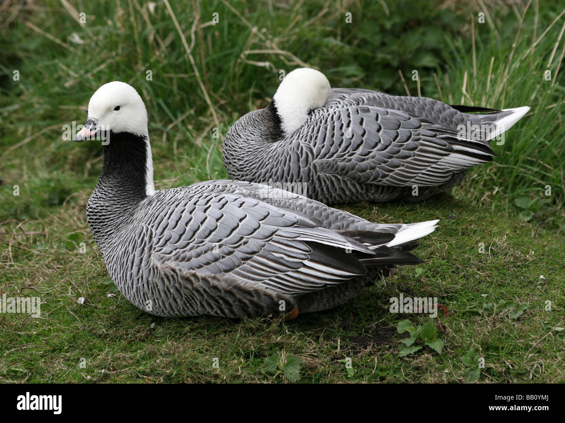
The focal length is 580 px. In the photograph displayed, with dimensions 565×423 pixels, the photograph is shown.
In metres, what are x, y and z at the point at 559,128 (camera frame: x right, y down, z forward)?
(2.46, -0.74, 5.10)

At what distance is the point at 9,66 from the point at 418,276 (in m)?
6.51

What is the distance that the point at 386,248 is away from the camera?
3.13 m

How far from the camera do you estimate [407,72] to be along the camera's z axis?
6.63 m

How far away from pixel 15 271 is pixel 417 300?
3.15m

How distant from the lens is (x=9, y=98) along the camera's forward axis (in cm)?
742

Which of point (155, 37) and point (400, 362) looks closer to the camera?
point (400, 362)

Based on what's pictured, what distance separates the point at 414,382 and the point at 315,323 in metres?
0.68

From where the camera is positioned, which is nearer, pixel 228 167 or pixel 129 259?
pixel 129 259

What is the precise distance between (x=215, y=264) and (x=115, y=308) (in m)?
0.97

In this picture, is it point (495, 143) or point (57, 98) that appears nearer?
point (495, 143)

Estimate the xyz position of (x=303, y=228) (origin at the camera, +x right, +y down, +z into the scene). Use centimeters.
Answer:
(12, 10, 321)

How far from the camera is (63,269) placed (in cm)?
440

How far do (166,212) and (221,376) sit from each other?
1016mm

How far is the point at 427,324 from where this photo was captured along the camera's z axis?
3.18 meters

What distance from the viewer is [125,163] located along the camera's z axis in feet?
12.5

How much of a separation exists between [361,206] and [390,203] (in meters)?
0.25

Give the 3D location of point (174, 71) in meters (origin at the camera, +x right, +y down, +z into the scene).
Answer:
(-1.17, -1.53, 6.28)

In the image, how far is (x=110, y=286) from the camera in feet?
13.2

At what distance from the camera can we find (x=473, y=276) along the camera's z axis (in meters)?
3.80

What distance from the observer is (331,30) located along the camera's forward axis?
6.89 metres
